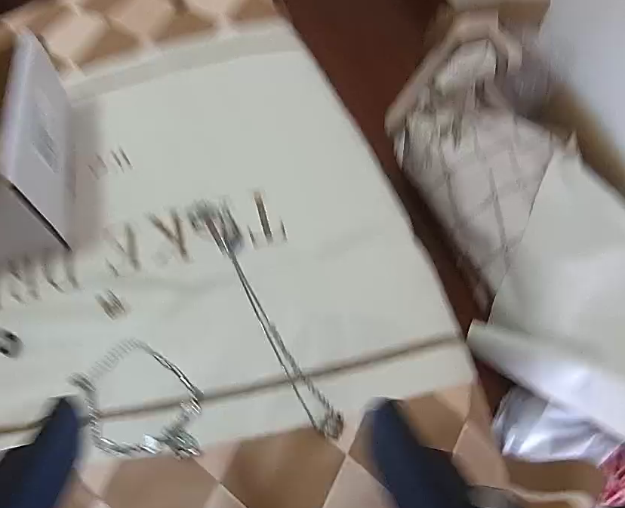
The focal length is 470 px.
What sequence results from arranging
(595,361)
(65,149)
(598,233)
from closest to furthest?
1. (65,149)
2. (595,361)
3. (598,233)

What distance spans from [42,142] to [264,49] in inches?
6.52

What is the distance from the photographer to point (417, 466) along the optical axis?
86 mm

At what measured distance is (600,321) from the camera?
1.592 ft

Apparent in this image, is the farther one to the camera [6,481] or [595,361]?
[595,361]

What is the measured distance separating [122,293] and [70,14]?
27.5 cm

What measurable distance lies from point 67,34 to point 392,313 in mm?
330

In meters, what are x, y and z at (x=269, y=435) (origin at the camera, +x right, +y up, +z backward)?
(-0.018, -0.084, -0.203)

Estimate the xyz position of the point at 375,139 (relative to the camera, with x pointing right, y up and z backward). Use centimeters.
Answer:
(12.1, 21.2, -84.6)

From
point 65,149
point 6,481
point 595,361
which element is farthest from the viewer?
point 595,361

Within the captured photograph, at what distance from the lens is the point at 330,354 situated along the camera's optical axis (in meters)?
0.220

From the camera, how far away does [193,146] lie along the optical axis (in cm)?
26.8

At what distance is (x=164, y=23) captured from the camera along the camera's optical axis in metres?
0.318

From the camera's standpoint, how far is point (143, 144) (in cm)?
26.8

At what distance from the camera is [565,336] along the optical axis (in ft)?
1.604

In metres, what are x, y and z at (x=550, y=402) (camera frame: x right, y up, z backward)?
(0.311, -0.179, -0.516)

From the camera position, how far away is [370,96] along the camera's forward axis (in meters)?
0.889

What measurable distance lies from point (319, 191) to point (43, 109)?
0.165 m

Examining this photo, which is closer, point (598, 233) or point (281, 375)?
point (281, 375)

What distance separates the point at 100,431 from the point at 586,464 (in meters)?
0.294

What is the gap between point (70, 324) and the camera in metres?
0.219

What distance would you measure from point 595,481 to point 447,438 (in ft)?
0.452

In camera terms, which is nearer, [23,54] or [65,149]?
[23,54]
